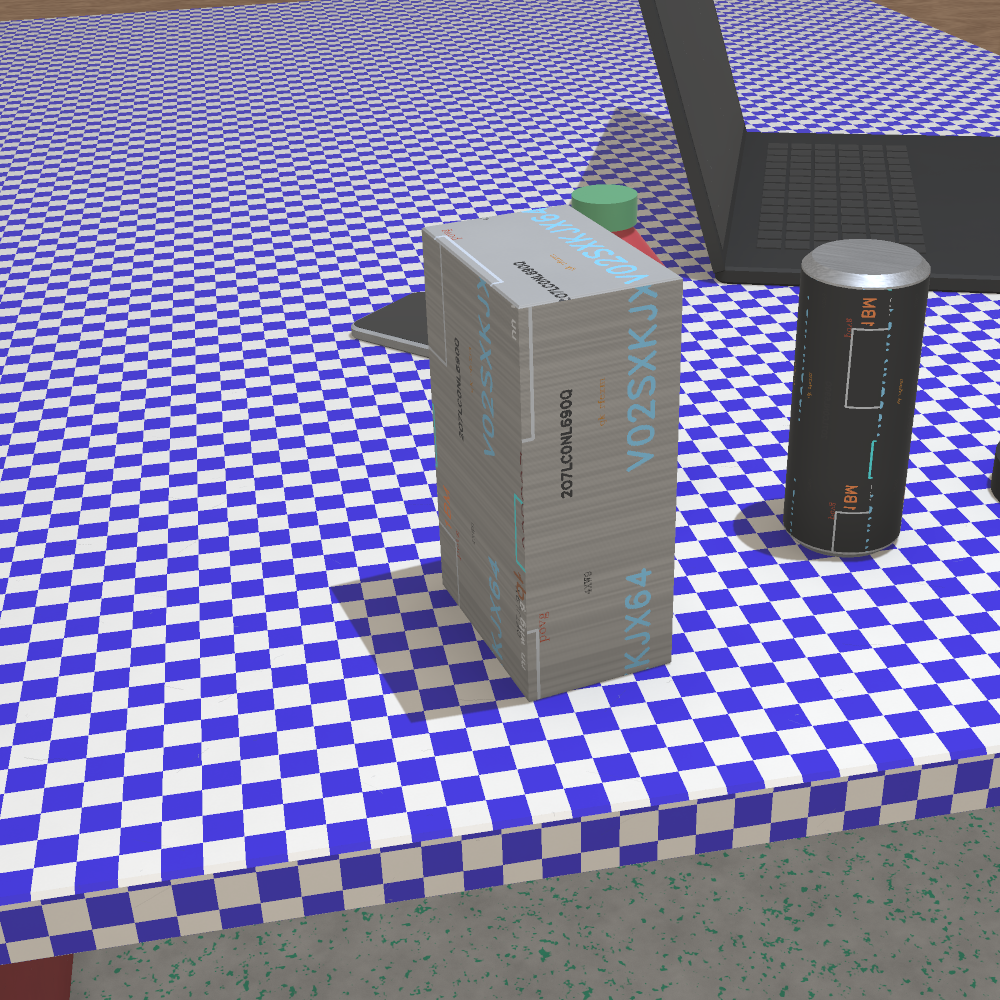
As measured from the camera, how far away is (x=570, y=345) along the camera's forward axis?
0.503m

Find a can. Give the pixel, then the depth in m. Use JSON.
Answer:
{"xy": [854, 394], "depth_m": 0.613}

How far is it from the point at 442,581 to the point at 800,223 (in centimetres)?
50.6

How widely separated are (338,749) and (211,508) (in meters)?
0.207

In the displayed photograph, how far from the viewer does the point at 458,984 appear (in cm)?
159.6

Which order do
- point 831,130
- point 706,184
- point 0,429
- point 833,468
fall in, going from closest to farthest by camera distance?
point 833,468, point 0,429, point 706,184, point 831,130

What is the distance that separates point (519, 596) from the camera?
55.1 centimetres

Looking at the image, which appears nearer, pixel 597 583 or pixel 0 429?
pixel 597 583

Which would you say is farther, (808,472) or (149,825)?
(808,472)

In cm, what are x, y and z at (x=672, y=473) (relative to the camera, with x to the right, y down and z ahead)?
(6.5, -1.0, 54.6)

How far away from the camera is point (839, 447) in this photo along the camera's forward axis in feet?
2.057

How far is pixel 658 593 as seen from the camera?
1.867 ft

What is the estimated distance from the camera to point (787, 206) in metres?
1.065

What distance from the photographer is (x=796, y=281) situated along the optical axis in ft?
3.123

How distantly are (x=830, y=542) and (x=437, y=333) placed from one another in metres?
0.206

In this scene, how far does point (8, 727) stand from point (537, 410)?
0.243 meters

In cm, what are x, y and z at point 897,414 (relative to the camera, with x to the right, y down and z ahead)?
(17.0, -3.6, 62.1)

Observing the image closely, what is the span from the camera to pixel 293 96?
57.67 inches
